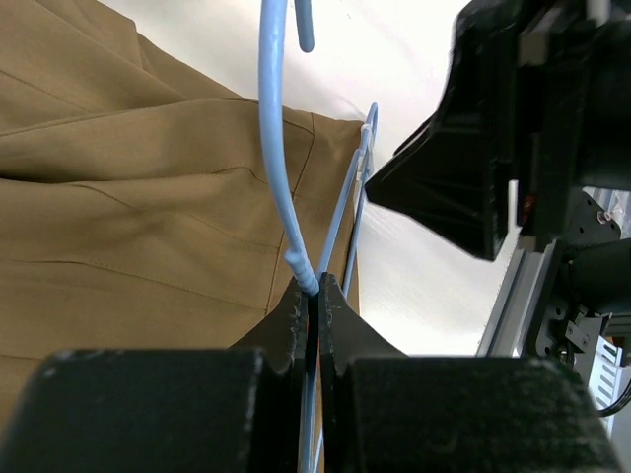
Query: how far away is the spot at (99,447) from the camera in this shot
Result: 3 centimetres
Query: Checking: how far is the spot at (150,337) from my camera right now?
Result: 19 centimetres
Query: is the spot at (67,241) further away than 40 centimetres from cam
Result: no
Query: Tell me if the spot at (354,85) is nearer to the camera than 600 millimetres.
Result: yes
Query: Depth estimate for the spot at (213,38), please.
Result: 29 centimetres
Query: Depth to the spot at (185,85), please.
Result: 24 centimetres
